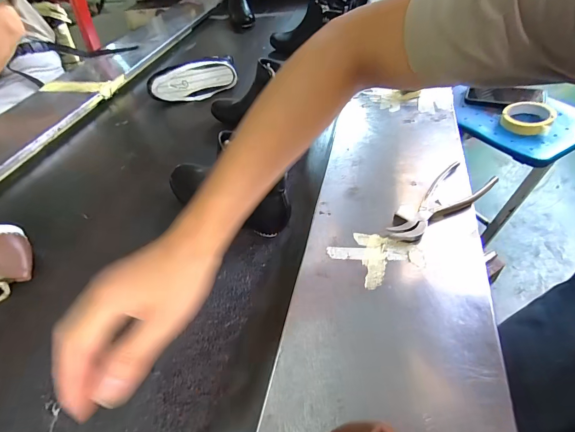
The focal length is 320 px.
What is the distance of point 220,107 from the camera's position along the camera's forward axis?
73.7 cm

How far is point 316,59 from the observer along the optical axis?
12.14 inches

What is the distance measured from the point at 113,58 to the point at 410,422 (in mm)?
1330

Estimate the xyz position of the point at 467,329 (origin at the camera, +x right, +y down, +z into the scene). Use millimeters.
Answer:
(191, 121, 341)

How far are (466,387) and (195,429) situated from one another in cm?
27.7

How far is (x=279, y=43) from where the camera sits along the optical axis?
3.410 ft

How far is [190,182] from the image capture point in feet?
1.92

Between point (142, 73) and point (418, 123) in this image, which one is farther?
point (142, 73)

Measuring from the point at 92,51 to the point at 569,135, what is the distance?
54.44 inches

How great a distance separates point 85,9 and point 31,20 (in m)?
0.18

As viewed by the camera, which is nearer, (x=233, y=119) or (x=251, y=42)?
(x=233, y=119)

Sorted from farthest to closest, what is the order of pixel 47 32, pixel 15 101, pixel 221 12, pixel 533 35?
pixel 221 12 → pixel 47 32 → pixel 15 101 → pixel 533 35

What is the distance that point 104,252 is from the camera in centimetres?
52.1

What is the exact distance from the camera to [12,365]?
1.337ft

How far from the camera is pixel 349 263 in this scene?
0.42 meters

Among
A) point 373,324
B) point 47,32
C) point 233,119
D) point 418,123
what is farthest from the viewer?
point 47,32

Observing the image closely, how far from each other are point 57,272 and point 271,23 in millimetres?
1261

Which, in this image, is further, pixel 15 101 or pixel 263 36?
pixel 263 36

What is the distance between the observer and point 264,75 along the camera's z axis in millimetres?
650

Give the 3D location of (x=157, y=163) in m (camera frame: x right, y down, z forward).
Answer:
(-0.278, -0.113, 0.687)

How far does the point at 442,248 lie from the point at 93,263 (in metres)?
0.52

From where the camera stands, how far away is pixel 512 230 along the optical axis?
126.6 centimetres

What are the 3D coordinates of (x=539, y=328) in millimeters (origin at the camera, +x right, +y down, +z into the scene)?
(366, 164, 467)
